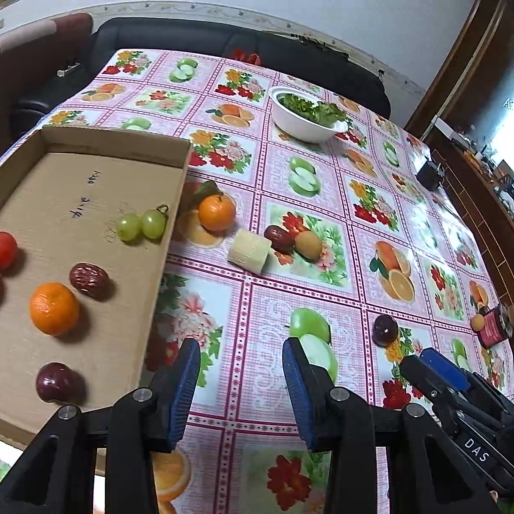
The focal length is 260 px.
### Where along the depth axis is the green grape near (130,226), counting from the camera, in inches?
7.7 in

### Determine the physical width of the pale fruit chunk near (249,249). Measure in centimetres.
3.1 cm

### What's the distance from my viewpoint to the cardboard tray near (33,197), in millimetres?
199 mm

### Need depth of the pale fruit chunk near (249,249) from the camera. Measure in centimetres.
21.2 cm

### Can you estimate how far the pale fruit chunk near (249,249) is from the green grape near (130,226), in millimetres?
100 mm

